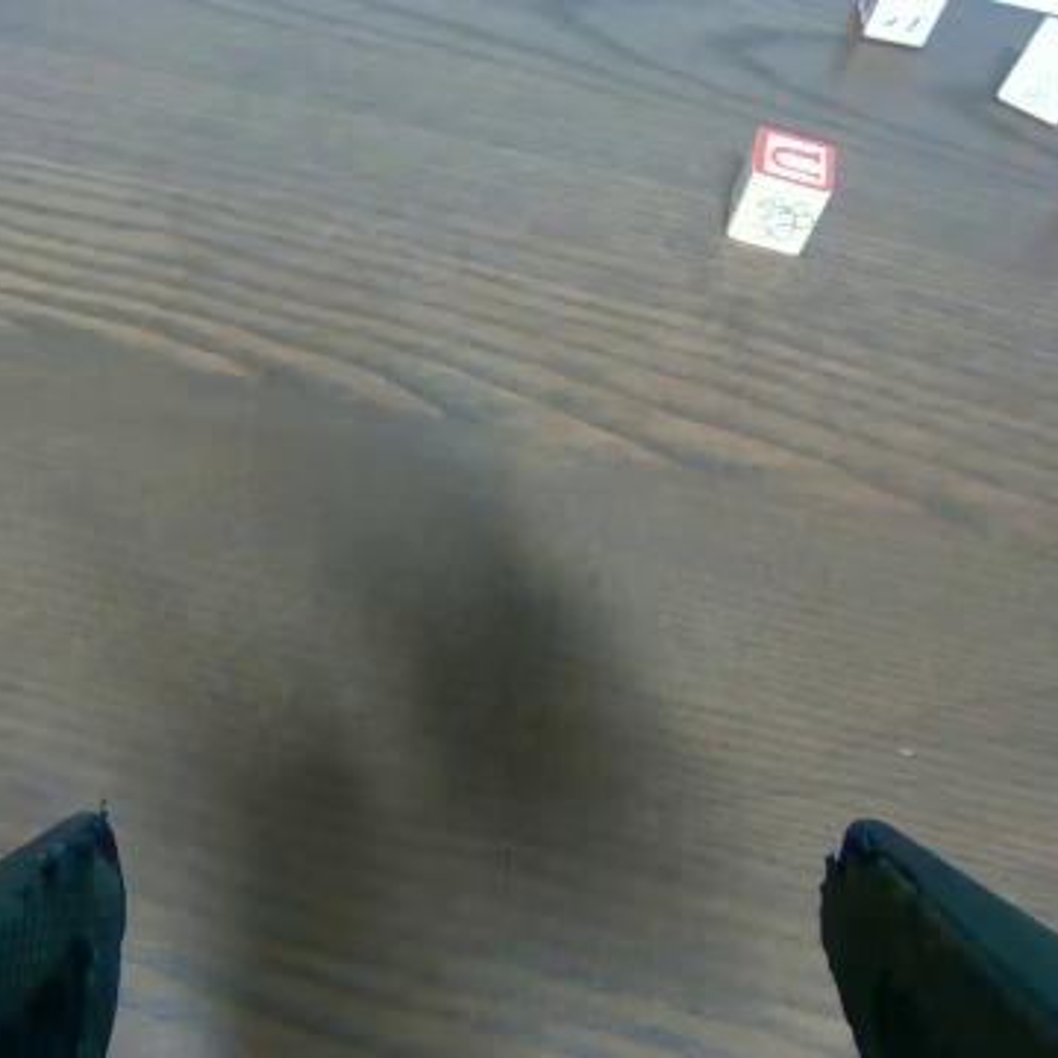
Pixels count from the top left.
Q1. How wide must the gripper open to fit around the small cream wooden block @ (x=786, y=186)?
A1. 3.2 cm

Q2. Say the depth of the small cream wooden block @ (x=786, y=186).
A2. 34.6 cm

